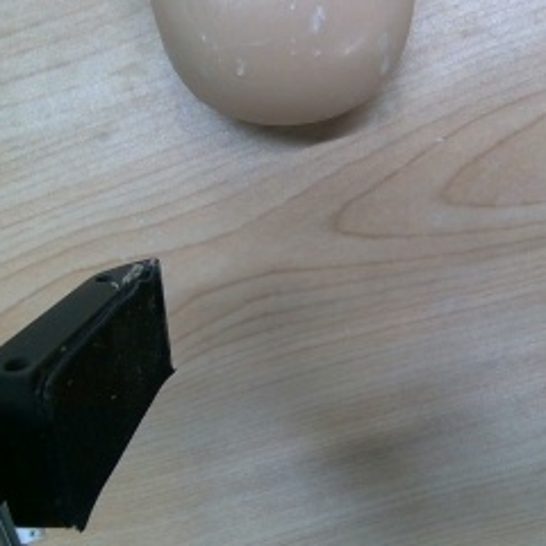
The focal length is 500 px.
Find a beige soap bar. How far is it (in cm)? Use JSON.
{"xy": [283, 62], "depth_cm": 9.6}
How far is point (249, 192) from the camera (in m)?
0.124
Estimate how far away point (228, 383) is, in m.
0.133
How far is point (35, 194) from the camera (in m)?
0.124
